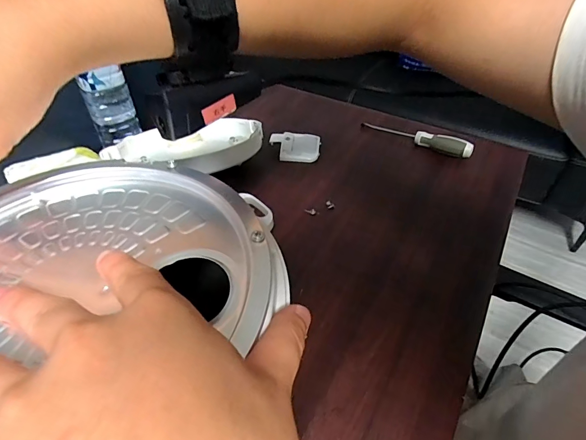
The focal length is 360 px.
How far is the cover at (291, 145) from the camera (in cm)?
58.2
